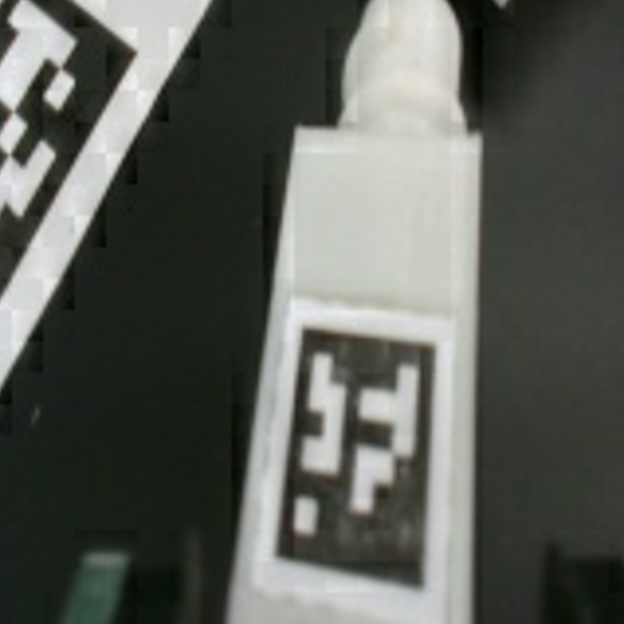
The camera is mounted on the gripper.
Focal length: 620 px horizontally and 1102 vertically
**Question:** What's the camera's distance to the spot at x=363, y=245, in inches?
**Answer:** 3.4 in.

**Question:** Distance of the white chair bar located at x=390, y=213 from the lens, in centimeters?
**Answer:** 8.6 cm.

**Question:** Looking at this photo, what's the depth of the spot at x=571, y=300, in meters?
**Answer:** 0.115 m.

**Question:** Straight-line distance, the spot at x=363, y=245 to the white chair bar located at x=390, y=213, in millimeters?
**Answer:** 5 mm.

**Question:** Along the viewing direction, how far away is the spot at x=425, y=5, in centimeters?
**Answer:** 11.5 cm.

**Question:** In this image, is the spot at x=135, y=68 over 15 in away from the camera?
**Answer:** Nope.

